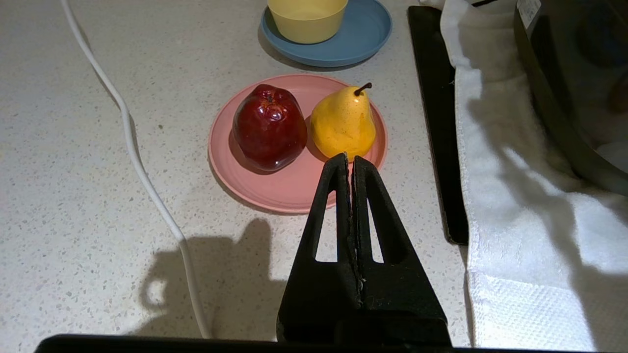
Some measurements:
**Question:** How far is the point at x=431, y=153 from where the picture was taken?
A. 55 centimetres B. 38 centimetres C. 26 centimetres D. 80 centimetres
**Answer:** B

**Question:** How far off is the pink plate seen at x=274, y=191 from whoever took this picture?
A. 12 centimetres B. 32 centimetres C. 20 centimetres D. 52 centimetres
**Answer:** B

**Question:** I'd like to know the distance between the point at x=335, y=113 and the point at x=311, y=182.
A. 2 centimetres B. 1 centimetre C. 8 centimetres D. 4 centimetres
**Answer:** C

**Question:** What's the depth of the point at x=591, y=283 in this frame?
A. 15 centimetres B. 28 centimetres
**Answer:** B

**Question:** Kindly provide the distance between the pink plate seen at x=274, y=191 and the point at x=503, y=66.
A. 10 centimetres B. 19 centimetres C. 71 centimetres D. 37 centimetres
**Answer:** D

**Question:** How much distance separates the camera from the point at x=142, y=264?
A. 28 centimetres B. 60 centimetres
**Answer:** A

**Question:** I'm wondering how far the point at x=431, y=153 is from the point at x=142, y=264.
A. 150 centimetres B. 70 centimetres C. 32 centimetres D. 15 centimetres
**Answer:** C

